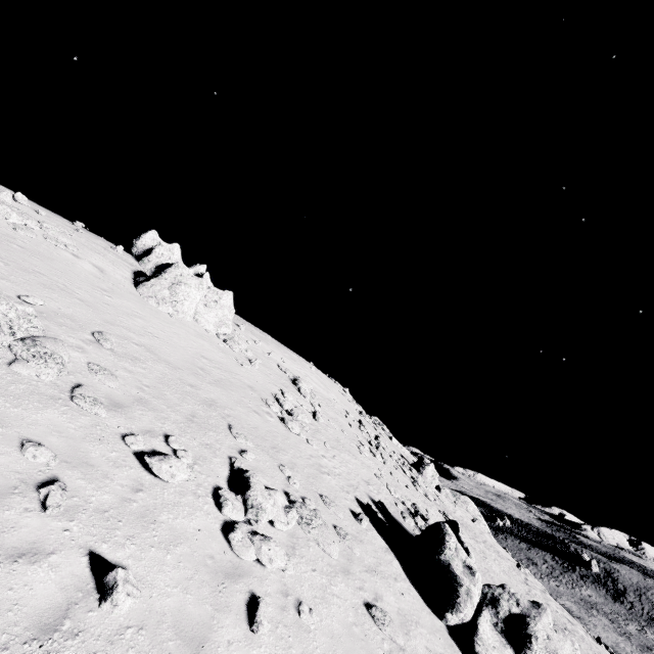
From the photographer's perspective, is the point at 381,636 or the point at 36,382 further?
the point at 381,636

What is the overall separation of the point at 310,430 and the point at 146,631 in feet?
45.9

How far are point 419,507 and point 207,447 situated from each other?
56.7 feet

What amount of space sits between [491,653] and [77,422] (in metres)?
14.1

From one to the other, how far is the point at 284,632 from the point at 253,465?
527cm

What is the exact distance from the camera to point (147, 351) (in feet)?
43.7

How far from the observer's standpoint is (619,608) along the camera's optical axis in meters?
72.8

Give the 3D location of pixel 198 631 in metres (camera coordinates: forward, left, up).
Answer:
(5.70, 2.23, -5.29)

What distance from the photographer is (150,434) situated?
925 cm

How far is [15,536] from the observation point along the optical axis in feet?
16.7

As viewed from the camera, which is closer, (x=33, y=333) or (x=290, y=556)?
(x=290, y=556)

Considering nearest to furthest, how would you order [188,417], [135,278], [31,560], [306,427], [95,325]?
[31,560], [188,417], [95,325], [306,427], [135,278]

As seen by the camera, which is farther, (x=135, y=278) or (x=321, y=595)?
(x=135, y=278)

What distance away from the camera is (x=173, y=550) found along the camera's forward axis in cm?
668

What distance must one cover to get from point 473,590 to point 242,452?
9.68 meters

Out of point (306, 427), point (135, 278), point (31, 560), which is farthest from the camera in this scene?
point (135, 278)

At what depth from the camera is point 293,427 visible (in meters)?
16.7

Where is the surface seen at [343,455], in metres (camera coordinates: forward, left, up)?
(19.83, -1.02, -7.78)

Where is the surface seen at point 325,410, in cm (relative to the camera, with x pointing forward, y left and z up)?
(2603, 12, -663)

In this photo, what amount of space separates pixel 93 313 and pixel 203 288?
768cm

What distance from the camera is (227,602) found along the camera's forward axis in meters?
6.51

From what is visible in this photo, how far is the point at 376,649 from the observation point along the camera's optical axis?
26.7 feet

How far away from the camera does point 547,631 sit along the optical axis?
11492mm
